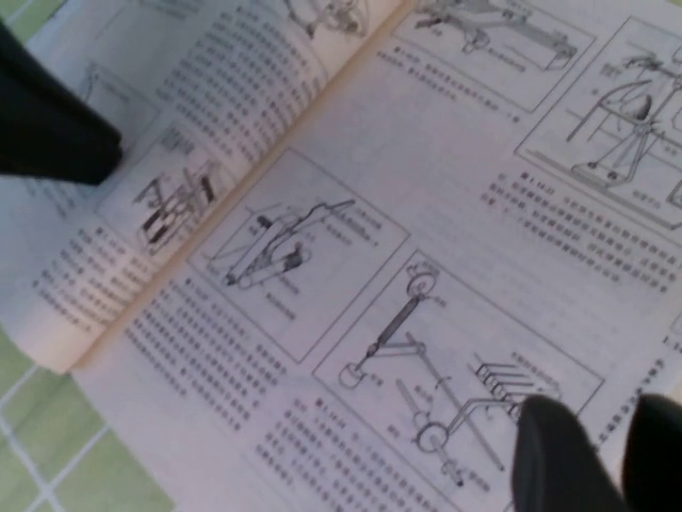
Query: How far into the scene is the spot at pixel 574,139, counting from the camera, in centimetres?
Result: About 24.6 cm from the camera.
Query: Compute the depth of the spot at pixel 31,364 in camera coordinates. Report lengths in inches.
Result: 11.5 in, roughly.
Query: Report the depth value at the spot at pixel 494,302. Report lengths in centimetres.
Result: The spot at pixel 494,302 sits about 23.2 cm away.
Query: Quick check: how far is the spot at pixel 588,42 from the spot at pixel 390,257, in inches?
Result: Roughly 4.6 in.
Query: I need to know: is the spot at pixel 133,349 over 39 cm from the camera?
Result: no
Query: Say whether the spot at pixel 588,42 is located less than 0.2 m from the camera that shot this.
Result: no
